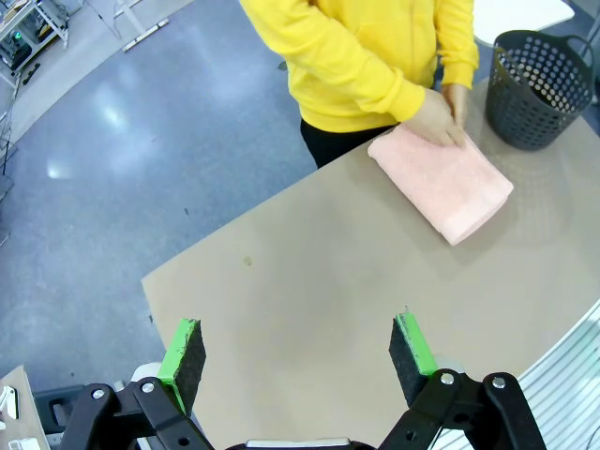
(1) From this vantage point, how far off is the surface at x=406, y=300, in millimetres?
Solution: 620 millimetres
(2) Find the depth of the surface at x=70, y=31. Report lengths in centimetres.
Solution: 300.1 centimetres
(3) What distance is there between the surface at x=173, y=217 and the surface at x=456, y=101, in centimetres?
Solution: 157.9 centimetres
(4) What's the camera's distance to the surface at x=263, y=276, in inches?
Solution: 27.2 inches
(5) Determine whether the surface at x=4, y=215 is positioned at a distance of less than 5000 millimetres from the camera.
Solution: Yes
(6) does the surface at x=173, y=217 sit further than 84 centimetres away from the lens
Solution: Yes
